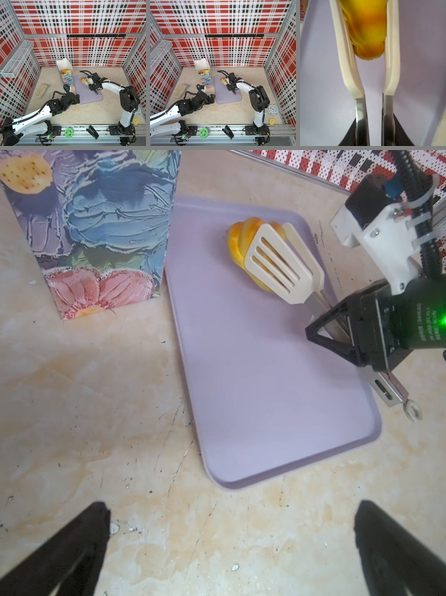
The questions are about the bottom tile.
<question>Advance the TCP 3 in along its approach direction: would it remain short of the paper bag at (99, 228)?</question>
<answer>yes</answer>
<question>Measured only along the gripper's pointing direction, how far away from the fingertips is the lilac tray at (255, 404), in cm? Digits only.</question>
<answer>20.2</answer>
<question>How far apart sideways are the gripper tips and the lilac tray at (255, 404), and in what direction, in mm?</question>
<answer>right 32</answer>
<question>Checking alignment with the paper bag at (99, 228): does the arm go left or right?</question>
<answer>left</answer>
